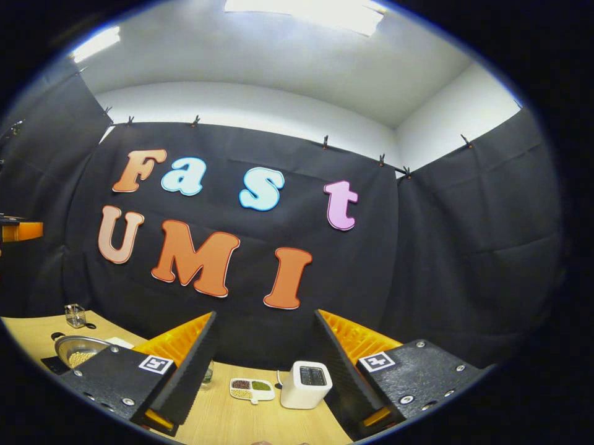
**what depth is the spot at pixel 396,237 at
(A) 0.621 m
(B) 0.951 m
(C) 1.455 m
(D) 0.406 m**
(B) 0.951 m

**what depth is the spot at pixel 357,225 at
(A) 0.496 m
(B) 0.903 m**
(B) 0.903 m

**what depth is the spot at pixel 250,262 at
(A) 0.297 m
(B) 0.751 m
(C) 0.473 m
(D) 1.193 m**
(B) 0.751 m

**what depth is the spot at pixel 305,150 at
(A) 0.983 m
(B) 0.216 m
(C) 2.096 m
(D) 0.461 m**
(A) 0.983 m

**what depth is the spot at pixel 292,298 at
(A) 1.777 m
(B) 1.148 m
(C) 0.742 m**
(C) 0.742 m

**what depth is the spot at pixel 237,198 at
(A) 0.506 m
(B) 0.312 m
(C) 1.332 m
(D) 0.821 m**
(D) 0.821 m

